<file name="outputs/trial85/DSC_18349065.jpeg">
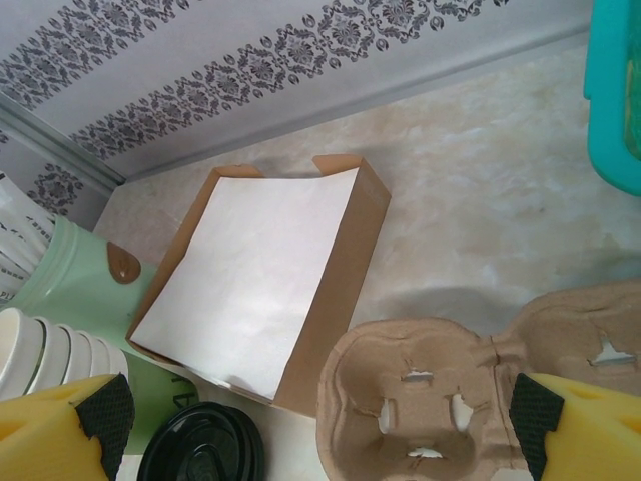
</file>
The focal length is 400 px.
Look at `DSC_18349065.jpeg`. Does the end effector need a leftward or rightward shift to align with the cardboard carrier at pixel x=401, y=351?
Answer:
right
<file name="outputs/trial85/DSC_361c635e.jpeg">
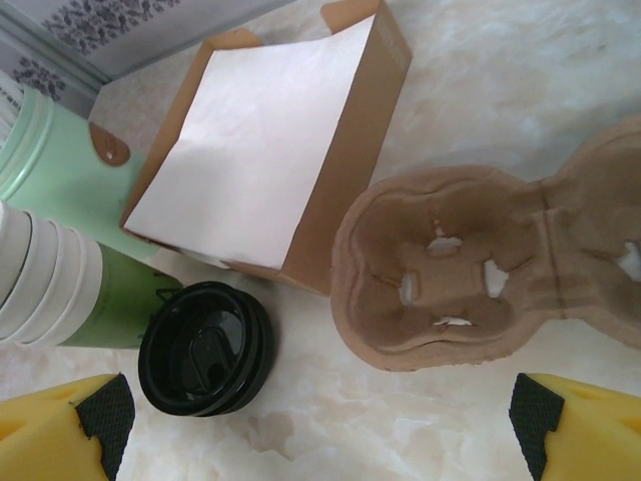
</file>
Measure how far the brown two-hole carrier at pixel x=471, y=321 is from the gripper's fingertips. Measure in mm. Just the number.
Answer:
151
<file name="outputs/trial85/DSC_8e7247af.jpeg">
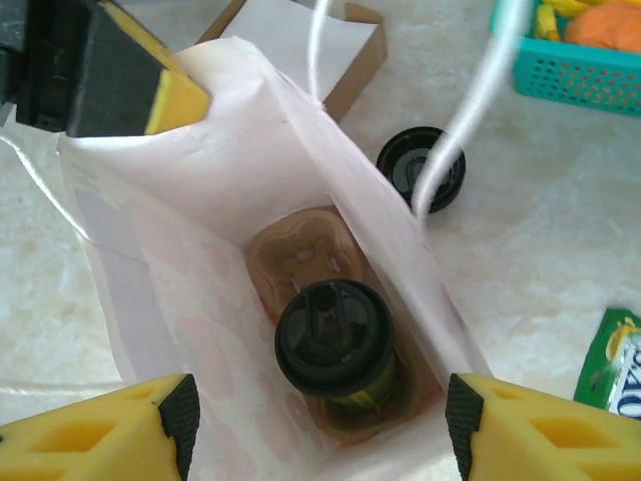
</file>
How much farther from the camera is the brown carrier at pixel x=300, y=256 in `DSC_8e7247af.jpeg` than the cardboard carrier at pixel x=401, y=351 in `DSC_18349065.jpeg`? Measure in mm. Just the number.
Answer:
165
